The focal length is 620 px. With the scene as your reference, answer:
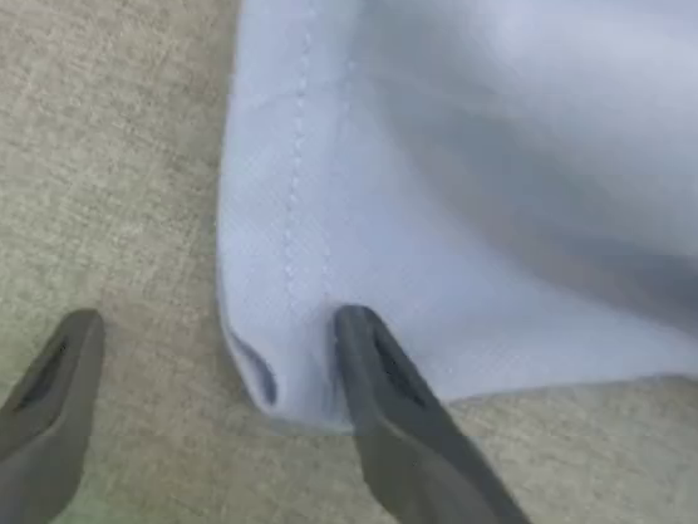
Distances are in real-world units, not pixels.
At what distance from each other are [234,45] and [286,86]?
0.014 metres

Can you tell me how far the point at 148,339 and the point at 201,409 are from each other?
0.045 ft

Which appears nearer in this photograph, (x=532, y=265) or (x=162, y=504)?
(x=162, y=504)

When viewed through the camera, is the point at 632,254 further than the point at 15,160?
Yes

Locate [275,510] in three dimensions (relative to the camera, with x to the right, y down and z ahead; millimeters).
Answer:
(-11, 38, 94)

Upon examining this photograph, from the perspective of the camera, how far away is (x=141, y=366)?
0.091 meters

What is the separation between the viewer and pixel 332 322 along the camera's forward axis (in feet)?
0.332

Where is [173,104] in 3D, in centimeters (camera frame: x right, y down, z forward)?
(-2.9, -2.7, 10.2)

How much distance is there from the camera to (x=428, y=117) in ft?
0.360

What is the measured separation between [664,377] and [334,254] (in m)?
0.061

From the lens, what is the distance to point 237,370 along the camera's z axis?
9.6 cm

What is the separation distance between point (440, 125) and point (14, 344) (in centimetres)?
7.8

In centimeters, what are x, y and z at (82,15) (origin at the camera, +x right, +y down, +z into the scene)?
(-4.5, -4.3, 10.0)

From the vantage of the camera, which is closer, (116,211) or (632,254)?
(116,211)

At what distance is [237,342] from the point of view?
9.4 centimetres

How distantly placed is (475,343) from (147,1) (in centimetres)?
8.1

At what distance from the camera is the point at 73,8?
0.327ft

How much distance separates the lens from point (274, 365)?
0.095 m

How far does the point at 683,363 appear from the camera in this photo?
0.117 meters

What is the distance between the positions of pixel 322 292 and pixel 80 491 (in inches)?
1.94

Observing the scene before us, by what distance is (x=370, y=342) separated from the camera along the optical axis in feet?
0.309
